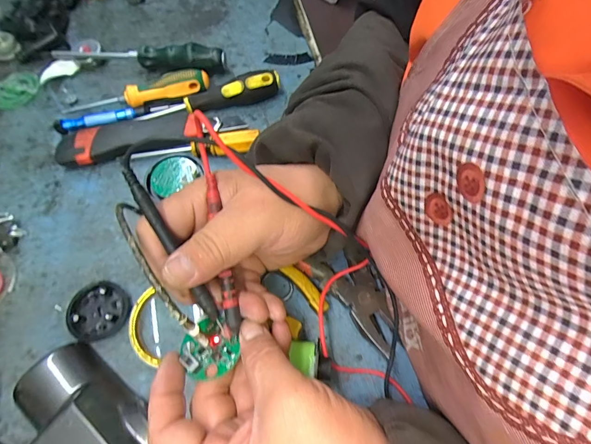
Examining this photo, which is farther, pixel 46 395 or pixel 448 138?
pixel 46 395

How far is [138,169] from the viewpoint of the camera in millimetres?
363

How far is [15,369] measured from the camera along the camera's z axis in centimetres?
28.7

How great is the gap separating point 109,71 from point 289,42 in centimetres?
21.6

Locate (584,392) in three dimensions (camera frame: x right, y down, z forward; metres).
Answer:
(0.104, 0.061, 0.129)

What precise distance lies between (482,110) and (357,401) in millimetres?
221

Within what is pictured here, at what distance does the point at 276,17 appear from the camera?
1.522ft

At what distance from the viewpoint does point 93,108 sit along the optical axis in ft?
1.262

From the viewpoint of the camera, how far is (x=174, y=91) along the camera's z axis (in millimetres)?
382

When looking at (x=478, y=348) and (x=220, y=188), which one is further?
(x=220, y=188)

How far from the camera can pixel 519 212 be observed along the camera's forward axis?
131mm

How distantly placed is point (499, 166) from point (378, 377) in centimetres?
19.8

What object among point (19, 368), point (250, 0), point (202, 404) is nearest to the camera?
point (202, 404)

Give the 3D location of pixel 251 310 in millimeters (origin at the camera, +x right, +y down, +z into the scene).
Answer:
(-28, 56, 227)

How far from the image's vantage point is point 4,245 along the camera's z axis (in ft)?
1.074

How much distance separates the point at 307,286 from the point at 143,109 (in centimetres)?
26.1

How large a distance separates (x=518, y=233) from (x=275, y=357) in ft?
0.455

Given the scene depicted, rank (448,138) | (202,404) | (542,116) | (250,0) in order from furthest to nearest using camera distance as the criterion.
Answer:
(250,0) > (202,404) > (448,138) > (542,116)

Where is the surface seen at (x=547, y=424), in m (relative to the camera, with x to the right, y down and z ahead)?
(0.098, 0.079, 0.140)

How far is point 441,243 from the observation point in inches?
7.29

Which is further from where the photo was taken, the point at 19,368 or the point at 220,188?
the point at 19,368

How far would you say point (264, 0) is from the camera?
1.568ft

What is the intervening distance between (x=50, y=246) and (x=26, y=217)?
0.043 metres
